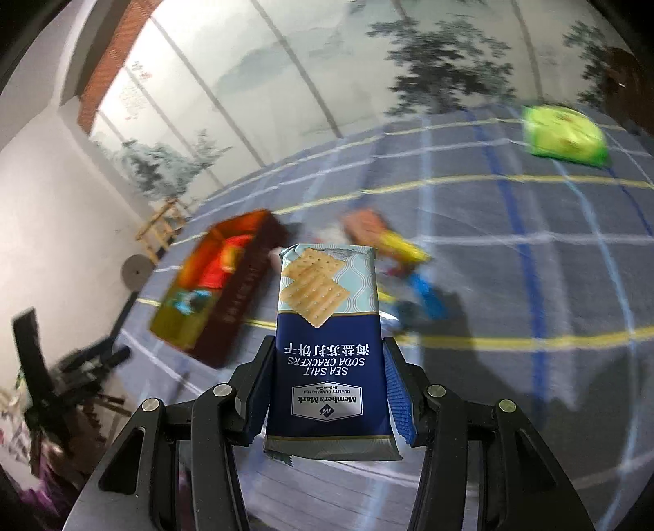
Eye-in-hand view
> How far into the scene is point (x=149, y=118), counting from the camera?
1.139 m
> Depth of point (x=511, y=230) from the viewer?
0.217 m
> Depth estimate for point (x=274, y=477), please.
0.174 m
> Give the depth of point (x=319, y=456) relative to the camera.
0.086 m
